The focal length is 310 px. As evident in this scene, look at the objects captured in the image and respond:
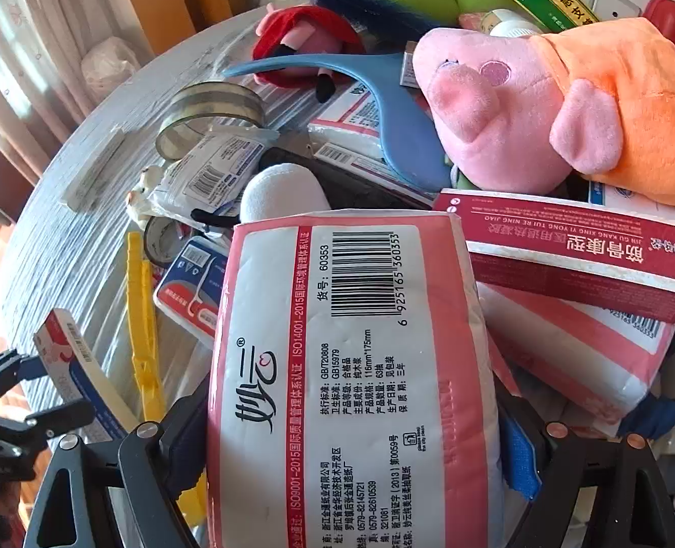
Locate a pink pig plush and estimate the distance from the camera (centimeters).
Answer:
[551,109], 10.4 centimeters

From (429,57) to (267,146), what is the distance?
0.138 metres

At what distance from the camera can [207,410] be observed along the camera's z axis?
8.4 cm

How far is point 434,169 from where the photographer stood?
0.566ft

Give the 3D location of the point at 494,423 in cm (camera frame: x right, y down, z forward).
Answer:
(4.3, 4.1, 7.1)

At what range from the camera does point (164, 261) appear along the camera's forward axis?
0.209 m

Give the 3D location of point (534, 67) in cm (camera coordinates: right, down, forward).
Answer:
(9.4, -10.1, 10.4)

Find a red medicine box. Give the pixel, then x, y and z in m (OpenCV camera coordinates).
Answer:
[571,246], at (0.099, -0.012, 0.106)

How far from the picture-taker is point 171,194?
0.614ft

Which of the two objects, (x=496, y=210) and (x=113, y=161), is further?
(x=113, y=161)

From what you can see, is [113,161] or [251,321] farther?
[113,161]

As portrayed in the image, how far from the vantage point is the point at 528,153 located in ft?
0.392

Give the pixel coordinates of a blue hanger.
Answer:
(383, 99)

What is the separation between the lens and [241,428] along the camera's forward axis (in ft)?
0.249

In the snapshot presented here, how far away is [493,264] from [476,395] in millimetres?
73

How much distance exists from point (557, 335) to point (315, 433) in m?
0.108

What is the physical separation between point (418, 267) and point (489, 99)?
0.090 meters

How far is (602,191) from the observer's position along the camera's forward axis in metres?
0.121

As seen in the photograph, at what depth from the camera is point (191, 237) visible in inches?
7.96

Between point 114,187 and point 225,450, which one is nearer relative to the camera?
point 225,450
